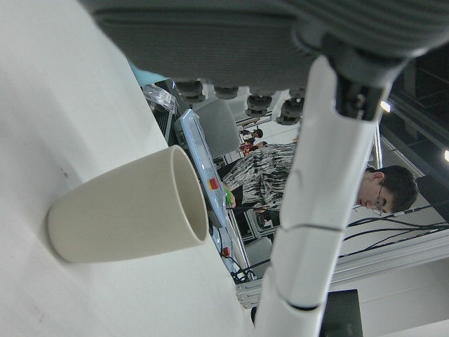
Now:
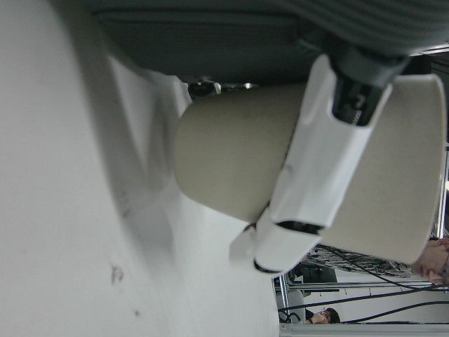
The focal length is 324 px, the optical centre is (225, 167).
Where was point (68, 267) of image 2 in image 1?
out of view
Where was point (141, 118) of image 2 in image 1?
[34, 247]
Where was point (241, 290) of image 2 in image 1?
[173, 290]
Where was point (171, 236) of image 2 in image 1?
[82, 303]
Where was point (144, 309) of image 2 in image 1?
out of view
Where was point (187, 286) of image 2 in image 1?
[107, 325]
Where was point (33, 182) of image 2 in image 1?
out of view
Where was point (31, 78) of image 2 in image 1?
out of view
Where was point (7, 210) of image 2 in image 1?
out of view
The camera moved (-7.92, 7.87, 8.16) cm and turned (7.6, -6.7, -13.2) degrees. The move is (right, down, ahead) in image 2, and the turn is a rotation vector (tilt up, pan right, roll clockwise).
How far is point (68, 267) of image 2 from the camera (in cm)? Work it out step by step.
Same point in image 1: out of view, so can't triangulate
Estimated depth ~ 9.4 cm
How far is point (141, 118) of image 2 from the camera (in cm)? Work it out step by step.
Same point in image 1: (34, 247)
Lens distortion: small
Without the rotation = (34, 247) rotated by (-7.6, 6.7, 13.2) degrees = (59, 246)
Parallax in y = 246 - 118 = 128 px
Pixels from centre = 246 - 167 = 79 px
Depth = (focal length * move down - pixels from centre * move ahead) / parallax = (324 * 7.87 - 79 * 8.16) / 128 = (2549.88 - 644.64) / 128 = 1905.24 / 128 = 14.9 cm
